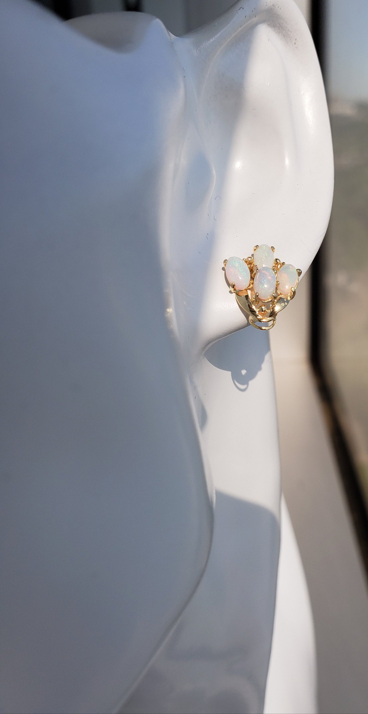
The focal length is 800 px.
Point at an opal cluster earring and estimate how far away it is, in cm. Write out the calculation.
Position in the image: (262, 285)
Edge pixels: (253, 248), (274, 323)
Apparent span = √((274 - 253)² + (323 - 248)²) = 78 px
True span ≈ 1.4 cm
Distance from the camera = focal length × true span / apparent span = 800 × 1.4 / 78 = 14.4 cm
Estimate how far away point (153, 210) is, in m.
0.123
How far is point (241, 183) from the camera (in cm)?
15.3
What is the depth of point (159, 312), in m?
0.124
